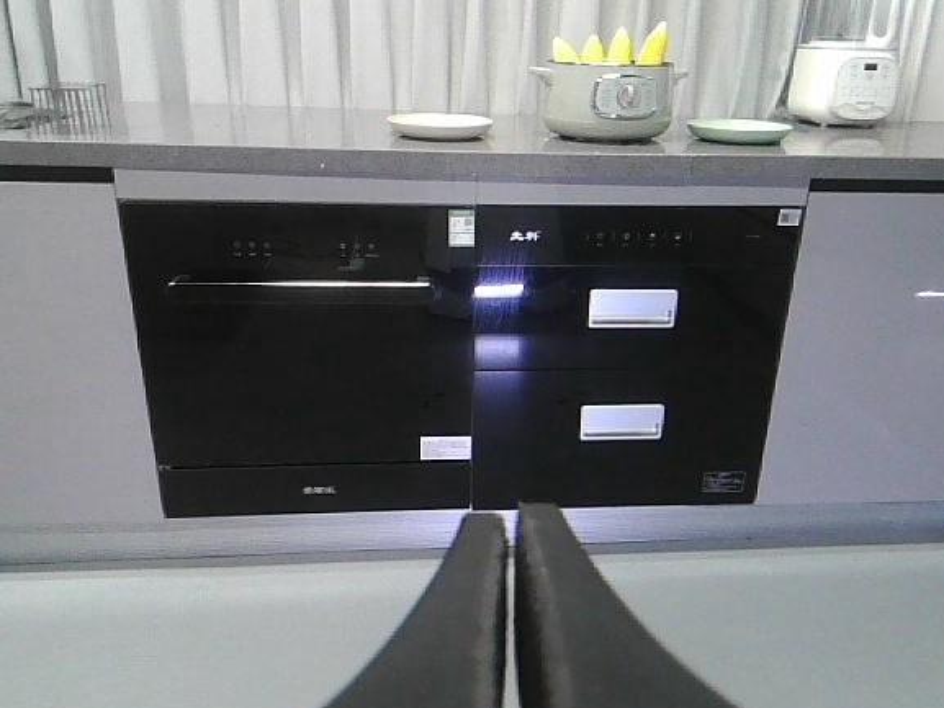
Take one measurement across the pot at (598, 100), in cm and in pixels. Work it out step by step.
Real span ≈ 22.6 cm
Edge pixels: (546, 100), (671, 101)
Span in pixels = √((671 − 546)² + (101 − 100)²) = 125 px
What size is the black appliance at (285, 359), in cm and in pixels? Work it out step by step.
Real span ≈ 58.1 cm
Edge pixels: (143, 359), (472, 359)
Span in pixels = 472 − 143 = 329 px
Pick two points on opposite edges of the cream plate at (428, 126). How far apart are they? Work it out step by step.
Real span ≈ 17.3 cm
Edge pixels: (393, 126), (489, 126)
Span in pixels = 489 − 393 = 96 px
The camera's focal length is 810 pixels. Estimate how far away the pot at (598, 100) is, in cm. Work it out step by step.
Distance from the camera = focal length × real span ÷ span in pixels = 810 × 22.6 ÷ 125 = 146.4 cm
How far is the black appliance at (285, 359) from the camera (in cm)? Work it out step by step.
Distance from the camera = focal length × real span ÷ span in pixels = 810 × 58.1 ÷ 329 = 143.0 cm
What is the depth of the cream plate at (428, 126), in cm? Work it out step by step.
Distance from the camera = focal length × real span ÷ span in pixels = 810 × 17.3 ÷ 96 = 146.0 cm
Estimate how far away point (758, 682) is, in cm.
136.3
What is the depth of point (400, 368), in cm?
150.1
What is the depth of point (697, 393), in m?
1.59
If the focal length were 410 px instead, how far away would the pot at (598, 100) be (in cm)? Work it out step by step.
Distance from the camera = focal length × real span ÷ span in pixels = 410 × 22.6 ÷ 125 = 74.1 cm
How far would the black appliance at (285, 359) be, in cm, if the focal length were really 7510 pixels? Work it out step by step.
Distance from the camera = focal length × real span ÷ span in pixels = 7510 × 58.1 ÷ 329 = 1326.2 cm
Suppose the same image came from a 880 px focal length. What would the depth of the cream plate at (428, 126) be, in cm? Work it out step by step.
Distance from the camera = focal length × real span ÷ span in pixels = 880 × 17.3 ÷ 96 = 158.6 cm
